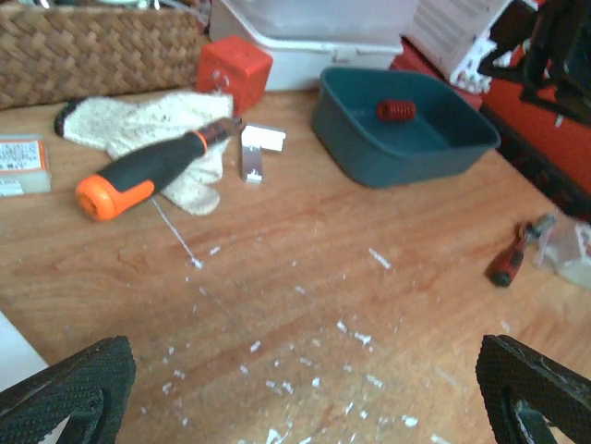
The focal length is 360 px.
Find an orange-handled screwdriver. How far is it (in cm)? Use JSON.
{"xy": [149, 175], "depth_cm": 27.2}
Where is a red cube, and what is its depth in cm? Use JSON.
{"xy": [233, 69], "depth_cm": 37.8}
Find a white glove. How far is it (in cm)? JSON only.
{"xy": [139, 125], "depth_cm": 33.8}
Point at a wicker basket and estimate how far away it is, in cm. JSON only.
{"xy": [92, 51], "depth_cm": 31.2}
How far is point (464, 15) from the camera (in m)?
0.561
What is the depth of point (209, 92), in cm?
40.2
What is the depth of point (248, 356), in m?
0.248
